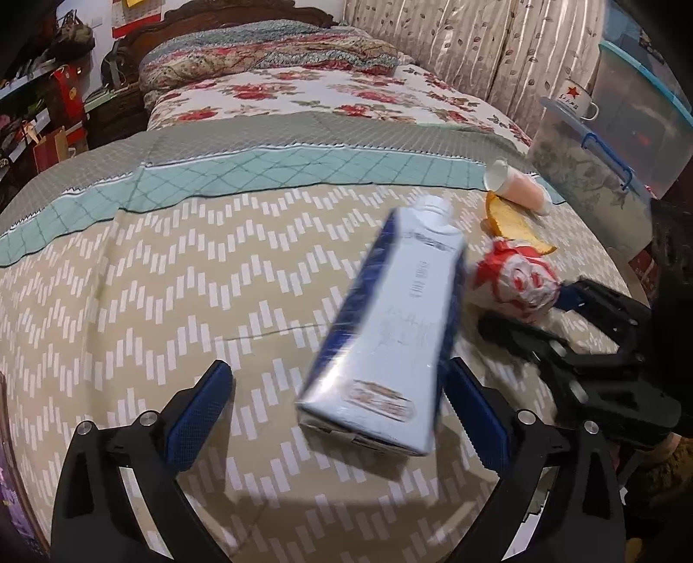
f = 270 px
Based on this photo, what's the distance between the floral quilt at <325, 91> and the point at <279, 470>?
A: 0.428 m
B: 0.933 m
B
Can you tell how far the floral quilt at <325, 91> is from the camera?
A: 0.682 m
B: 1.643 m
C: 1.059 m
A
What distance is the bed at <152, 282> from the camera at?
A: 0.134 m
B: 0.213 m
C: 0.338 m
A
